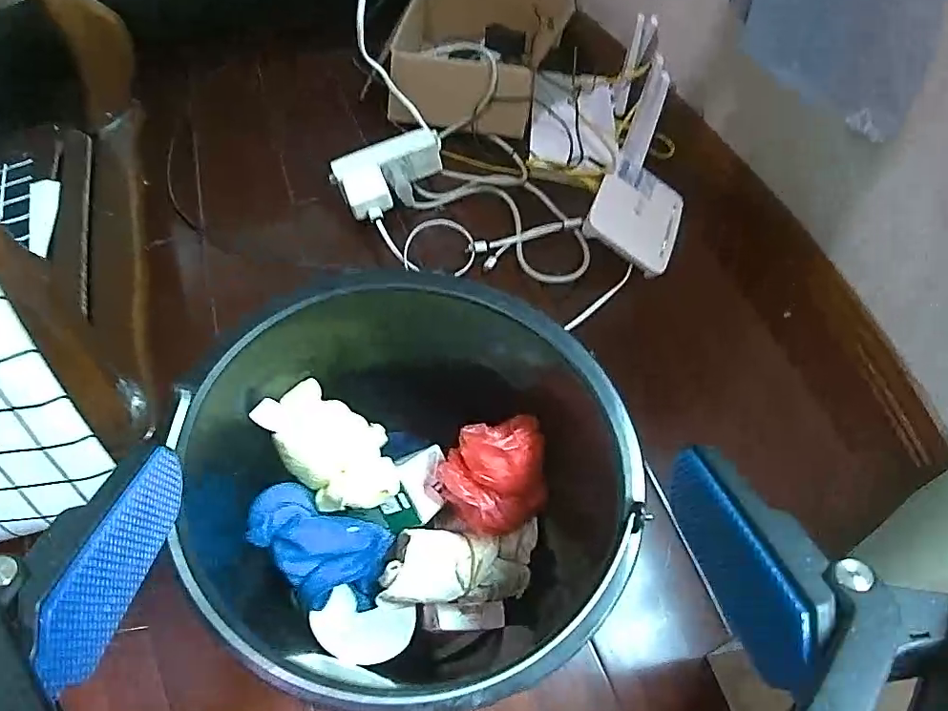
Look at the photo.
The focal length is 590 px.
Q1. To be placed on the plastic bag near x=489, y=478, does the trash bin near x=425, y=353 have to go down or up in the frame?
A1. Down

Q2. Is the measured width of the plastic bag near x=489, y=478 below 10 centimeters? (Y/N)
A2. Y

